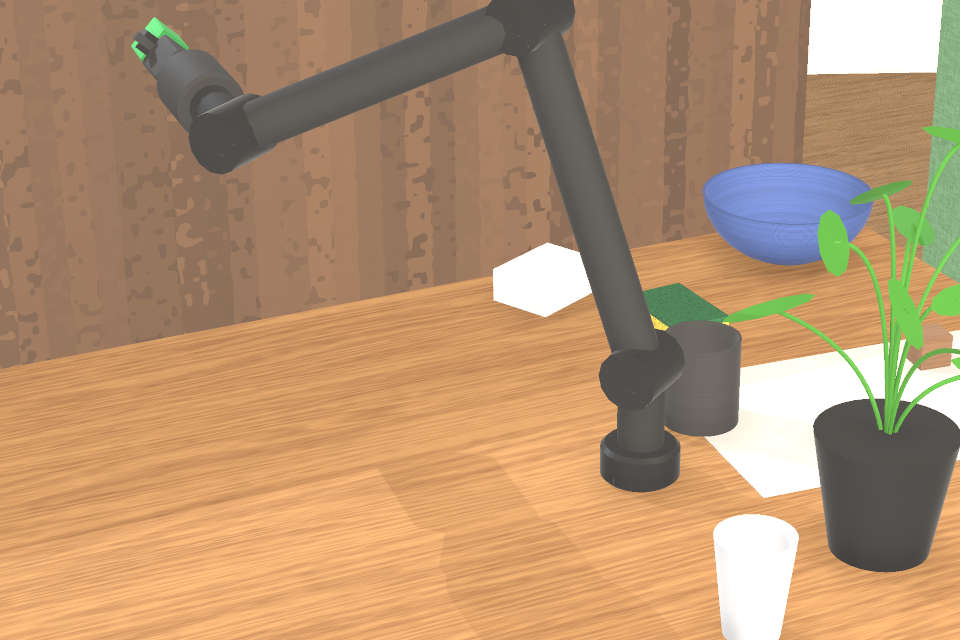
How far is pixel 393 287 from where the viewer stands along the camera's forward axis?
8.292 ft

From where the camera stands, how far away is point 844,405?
1.904 meters

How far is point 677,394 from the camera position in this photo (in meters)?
2.085

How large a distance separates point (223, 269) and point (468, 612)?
2.413 feet

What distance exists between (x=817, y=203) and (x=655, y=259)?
8.54 inches

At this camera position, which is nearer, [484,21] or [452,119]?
[484,21]

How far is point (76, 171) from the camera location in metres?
2.310

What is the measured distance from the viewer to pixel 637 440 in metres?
1.989

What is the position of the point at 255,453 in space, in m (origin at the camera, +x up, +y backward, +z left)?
(-0.127, -2.075, 0.214)

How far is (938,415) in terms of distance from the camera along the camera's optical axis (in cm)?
188.5

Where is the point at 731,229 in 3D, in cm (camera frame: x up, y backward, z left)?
(10.1, -243.3, -28.2)

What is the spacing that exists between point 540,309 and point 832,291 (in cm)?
33.0

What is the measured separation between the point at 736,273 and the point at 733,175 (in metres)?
0.154

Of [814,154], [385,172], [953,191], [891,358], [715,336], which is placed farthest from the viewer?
[814,154]

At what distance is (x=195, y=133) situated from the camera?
1922 millimetres

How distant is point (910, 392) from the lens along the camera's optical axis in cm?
217.5

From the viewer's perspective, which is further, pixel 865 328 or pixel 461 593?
pixel 865 328
